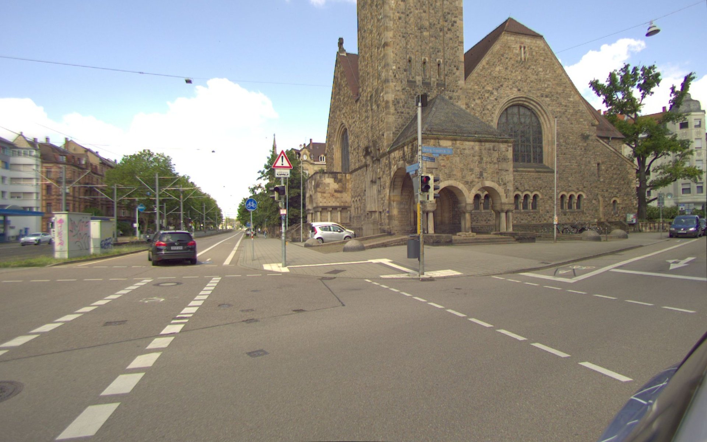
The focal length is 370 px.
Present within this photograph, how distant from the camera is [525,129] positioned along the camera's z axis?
34.6m

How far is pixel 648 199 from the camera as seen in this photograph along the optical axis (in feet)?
173

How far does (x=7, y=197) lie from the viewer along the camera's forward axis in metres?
72.9

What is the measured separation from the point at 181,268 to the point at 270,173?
503 centimetres

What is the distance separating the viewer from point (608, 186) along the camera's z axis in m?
37.5

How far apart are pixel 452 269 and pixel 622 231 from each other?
25.0m

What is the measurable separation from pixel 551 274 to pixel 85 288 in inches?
520

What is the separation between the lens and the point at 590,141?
3577cm

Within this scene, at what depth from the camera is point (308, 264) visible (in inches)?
600

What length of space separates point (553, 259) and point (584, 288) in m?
6.10

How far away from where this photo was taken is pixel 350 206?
37.9m

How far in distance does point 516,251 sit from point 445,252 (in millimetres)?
3501

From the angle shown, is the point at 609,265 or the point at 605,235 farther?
the point at 605,235

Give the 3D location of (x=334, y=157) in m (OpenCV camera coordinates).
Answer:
(-1.80, -6.99, 44.96)

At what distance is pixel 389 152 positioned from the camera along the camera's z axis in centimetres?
2774

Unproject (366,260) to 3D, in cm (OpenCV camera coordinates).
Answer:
(78, 182, 1563)

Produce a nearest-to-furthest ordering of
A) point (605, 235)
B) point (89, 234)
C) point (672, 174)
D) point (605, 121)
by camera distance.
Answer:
point (89, 234), point (605, 235), point (605, 121), point (672, 174)

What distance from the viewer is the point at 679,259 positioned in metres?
13.5

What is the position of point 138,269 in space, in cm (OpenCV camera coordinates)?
(-803, 193, 1397)

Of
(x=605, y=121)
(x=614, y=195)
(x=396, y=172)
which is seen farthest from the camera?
(x=605, y=121)

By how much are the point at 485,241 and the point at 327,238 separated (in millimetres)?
12019

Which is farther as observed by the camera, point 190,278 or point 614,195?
point 614,195

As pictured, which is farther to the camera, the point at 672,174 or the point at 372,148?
the point at 672,174
